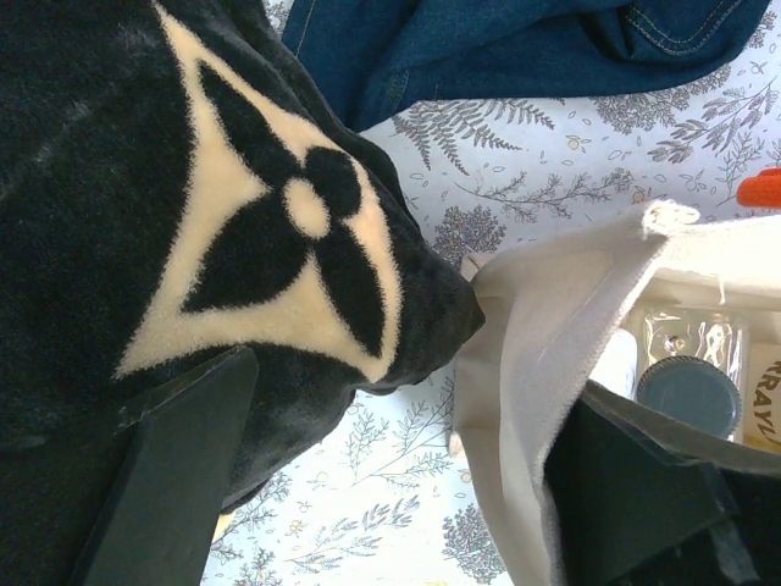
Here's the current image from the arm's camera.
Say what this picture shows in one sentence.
Dark gripper fingers are held over a plant-patterned surface with a black plush fabric, some blue denim and an off-white bin of small items.
What's the lateral misalignment of the dark cap @ x=691, y=393 relative to the jaws?
11.9 cm to the right or so.
Along the approach axis, how far is the dark cap @ x=691, y=393 ahead of the jaws?
0.7 cm more.
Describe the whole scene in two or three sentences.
A black plush fabric with a cream flower-like design lies on a white surface printed with grey plants, with blue denim near the top. On the right is an off-white fabric bin holding a clear container with a grey lid and a few other items. Two dark gripper fingers reach in from the bottom of the view.
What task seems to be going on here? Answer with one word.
Tidying
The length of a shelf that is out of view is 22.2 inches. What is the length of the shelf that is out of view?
22.2 inches
